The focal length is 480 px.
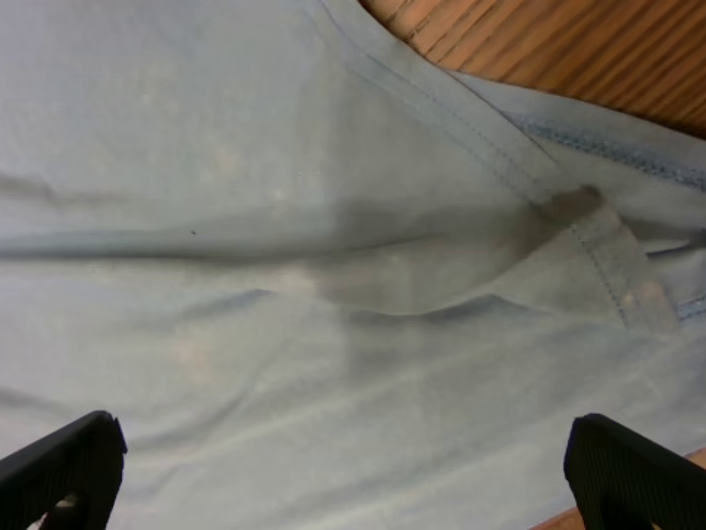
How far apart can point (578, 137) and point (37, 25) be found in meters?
0.210

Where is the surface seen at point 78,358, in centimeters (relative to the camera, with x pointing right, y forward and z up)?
(-14.7, 25.1, -5.0)

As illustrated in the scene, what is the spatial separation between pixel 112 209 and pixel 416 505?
0.201m

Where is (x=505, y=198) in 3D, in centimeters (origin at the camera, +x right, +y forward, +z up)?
(5.4, 17.0, 2.4)

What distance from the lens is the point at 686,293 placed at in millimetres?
164

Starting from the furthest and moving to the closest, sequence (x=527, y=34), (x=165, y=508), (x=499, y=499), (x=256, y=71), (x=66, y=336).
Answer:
(x=165, y=508) > (x=66, y=336) > (x=499, y=499) > (x=256, y=71) > (x=527, y=34)

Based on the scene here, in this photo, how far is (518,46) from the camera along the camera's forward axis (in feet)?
0.500

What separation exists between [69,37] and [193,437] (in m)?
0.197

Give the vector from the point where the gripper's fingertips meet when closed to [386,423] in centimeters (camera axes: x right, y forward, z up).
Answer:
(1.7, 12.5, -3.8)

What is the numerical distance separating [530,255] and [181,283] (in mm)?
148

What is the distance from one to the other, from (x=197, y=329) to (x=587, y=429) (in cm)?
17.9

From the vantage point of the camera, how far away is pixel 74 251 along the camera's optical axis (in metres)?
0.224

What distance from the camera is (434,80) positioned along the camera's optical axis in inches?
6.35

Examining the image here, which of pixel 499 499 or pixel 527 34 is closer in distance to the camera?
pixel 527 34

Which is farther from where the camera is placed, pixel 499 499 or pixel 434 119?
pixel 499 499

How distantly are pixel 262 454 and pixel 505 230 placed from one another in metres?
0.167

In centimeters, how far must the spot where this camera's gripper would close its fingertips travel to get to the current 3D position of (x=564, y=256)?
10.9

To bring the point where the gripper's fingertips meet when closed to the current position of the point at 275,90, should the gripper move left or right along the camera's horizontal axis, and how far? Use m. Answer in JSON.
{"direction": "left", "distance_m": 0.027}

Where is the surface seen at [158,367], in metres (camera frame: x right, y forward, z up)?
(-0.099, 0.240, -0.052)

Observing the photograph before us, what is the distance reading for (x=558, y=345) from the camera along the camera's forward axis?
0.613ft

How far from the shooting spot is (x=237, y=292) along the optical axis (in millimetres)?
212

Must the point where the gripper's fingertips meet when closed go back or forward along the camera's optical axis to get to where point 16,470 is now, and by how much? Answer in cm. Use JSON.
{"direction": "back", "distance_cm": 2.9}

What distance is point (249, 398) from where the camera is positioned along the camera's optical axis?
0.766 ft

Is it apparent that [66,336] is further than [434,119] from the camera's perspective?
Yes

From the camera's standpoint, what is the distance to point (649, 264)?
16.1 centimetres

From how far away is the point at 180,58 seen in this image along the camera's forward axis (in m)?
0.179

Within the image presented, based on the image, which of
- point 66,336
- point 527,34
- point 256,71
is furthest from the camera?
point 66,336
